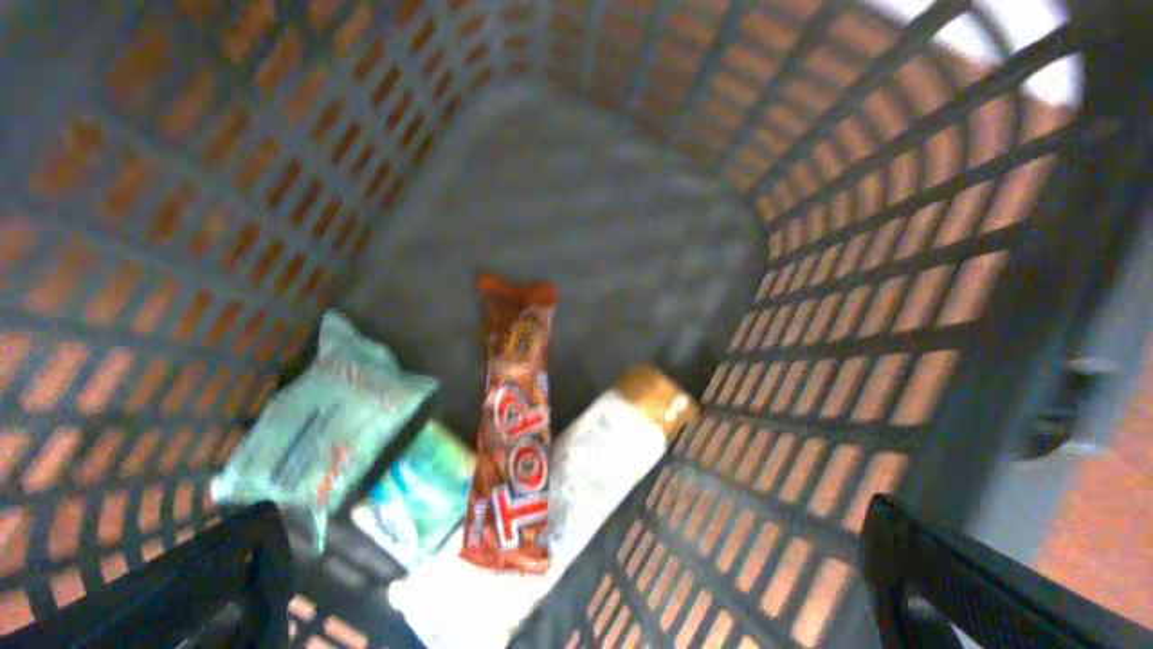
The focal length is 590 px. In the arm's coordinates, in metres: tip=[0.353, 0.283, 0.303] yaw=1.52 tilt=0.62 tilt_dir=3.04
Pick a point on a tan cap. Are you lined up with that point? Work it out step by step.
Tan cap: at (651, 390)
Spot straight below the gripper: (557, 452)
Error right in the image ≈ 0.053 m
Error up in the image ≈ 0.037 m
Image right, in the arm's axes = (cos(yaw), sin(yaw)) = (cos(1.52), sin(1.52)) = (0.051, 0.999)
Image up, in the arm's axes = (-sin(yaw), cos(yaw)) = (-0.999, 0.051)
Move = error right · image right + error up · image up = 0.053 · (0.051, 0.999) + 0.037 · (-0.999, 0.051) = (-0.034, 0.055) m
Target = tip + move = (0.353, 0.283) + (-0.034, 0.055) = (0.319, 0.338) m
Length of the move = √((-0.034)² + 0.055²) = 0.065 m
Lined up (within 0.02 m)? 0.065 ≥ 0.02, so no
